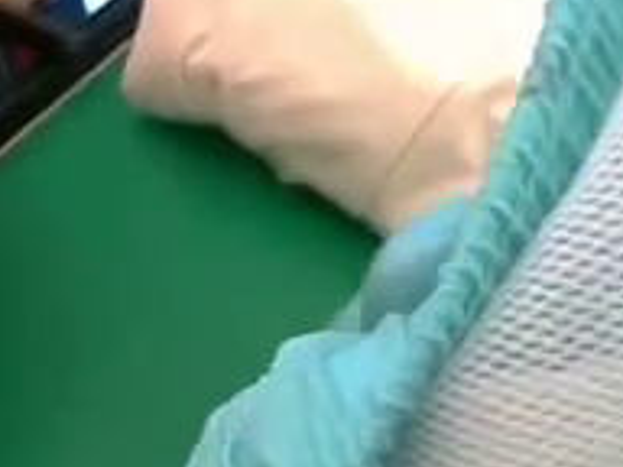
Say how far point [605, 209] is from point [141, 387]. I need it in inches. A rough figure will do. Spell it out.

fifteen inches

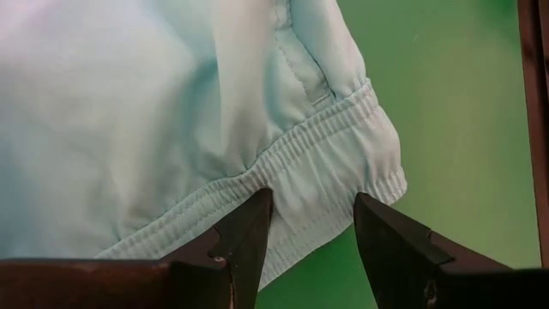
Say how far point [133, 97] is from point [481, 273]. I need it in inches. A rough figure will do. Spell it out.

five inches

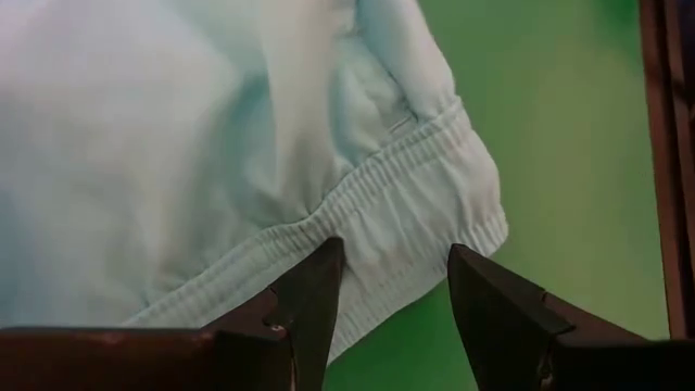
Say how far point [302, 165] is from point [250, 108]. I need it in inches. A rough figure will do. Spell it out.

one inch

